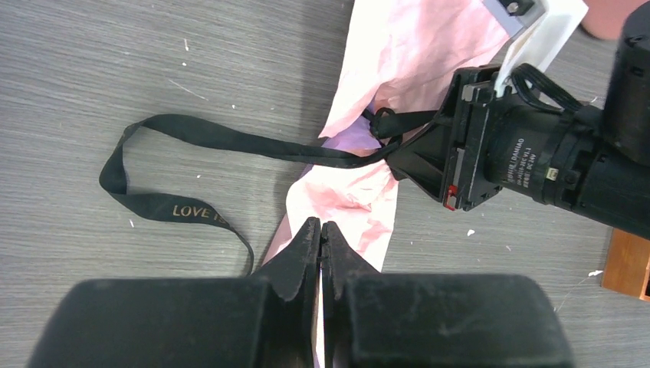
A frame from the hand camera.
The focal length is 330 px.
Please estimate how far the surface at (121, 226) lies from the surface at (569, 199). Say it as you would aloud.
thirty-three centimetres
Which is closest to the camera between the surface at (569, 199) and the surface at (261, 159)?
the surface at (569, 199)
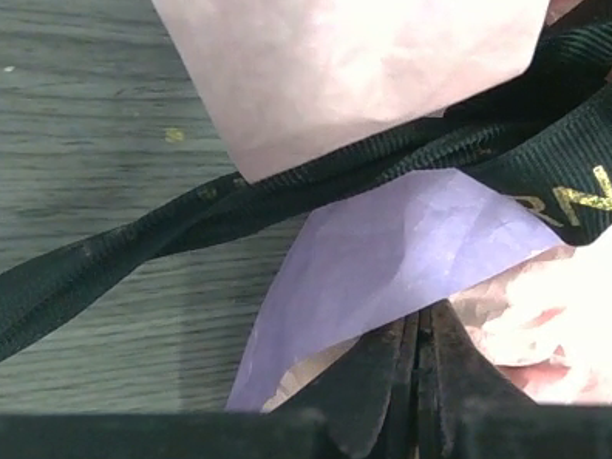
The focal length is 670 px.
Please estimate how far the surface at (67, 152) lies from the surface at (408, 223). Say it as you would aloud.
six centimetres
Which is closest to the camera between the surface at (76, 285) and the surface at (503, 67)?
the surface at (503, 67)
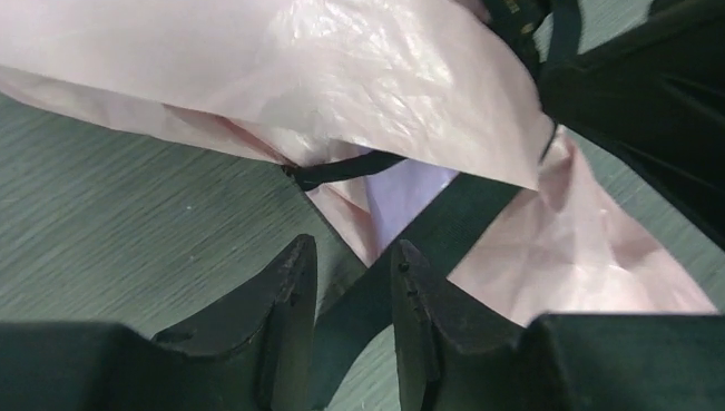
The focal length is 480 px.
Please estimate how far the surface at (437, 363) lies from the surface at (659, 93). Say it as you would aloud.
eight centimetres
Which is closest to the camera between the surface at (437, 363) and the surface at (659, 93)?
the surface at (437, 363)
